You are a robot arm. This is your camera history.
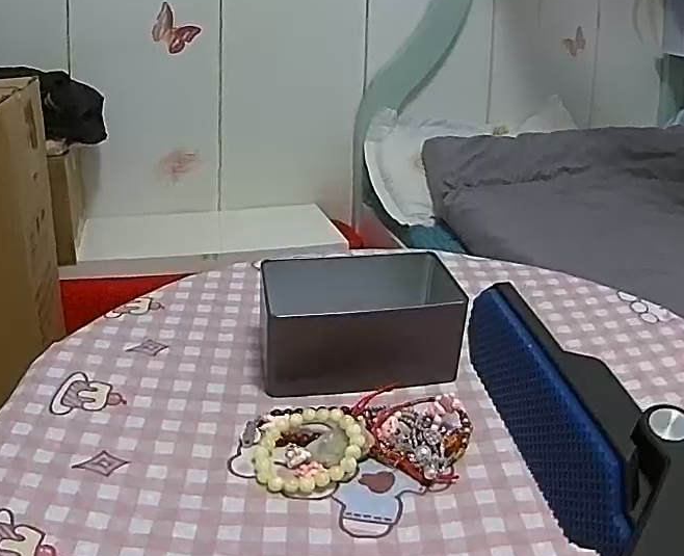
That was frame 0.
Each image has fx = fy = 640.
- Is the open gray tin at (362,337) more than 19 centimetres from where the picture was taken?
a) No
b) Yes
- b
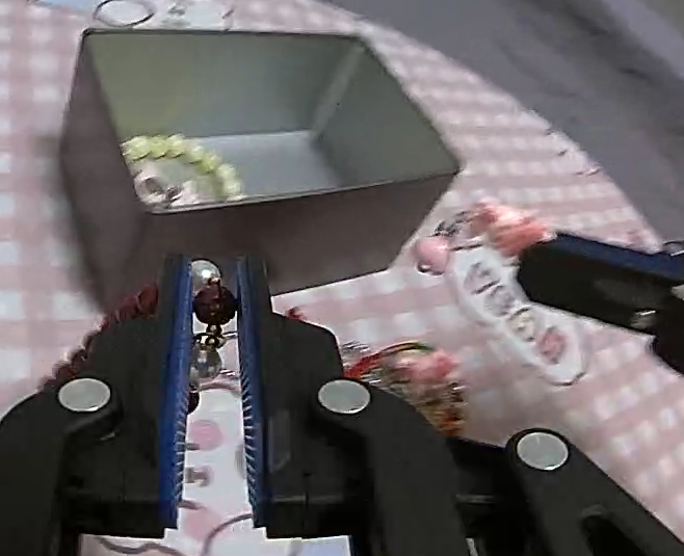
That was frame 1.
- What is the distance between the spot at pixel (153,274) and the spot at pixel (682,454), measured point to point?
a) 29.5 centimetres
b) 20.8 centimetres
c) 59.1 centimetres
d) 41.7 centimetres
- a
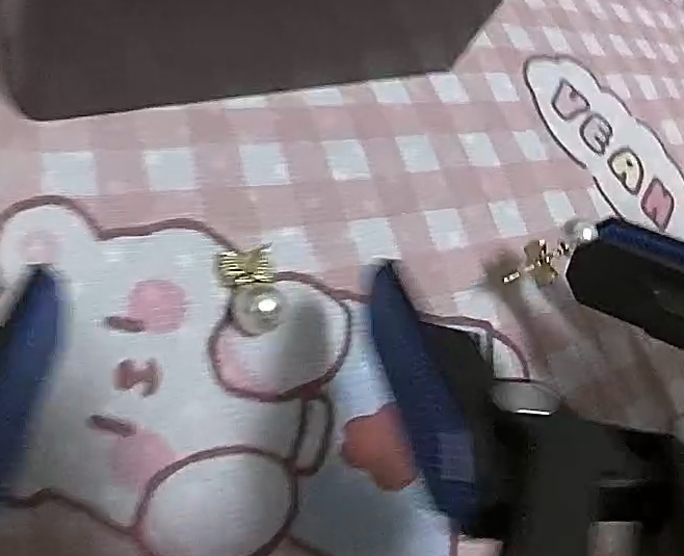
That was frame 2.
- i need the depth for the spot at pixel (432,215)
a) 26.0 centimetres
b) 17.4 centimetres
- b
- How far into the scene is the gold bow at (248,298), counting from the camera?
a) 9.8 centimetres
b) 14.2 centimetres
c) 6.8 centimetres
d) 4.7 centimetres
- b
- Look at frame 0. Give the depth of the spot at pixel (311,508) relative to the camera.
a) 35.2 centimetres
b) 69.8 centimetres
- a
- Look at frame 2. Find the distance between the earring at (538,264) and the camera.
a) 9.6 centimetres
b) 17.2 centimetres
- b
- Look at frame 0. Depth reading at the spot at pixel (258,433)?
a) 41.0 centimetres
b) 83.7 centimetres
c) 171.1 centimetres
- a
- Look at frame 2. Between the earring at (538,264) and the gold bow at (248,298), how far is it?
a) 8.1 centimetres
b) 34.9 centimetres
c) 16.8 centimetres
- a
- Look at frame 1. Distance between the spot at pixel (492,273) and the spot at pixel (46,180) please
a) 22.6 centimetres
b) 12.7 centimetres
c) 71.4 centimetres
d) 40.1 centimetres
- a
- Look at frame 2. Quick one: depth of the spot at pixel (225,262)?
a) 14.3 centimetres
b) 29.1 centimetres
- a
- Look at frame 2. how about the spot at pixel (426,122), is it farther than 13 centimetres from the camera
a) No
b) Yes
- b
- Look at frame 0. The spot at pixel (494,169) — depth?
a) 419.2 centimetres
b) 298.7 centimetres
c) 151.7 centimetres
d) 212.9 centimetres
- c
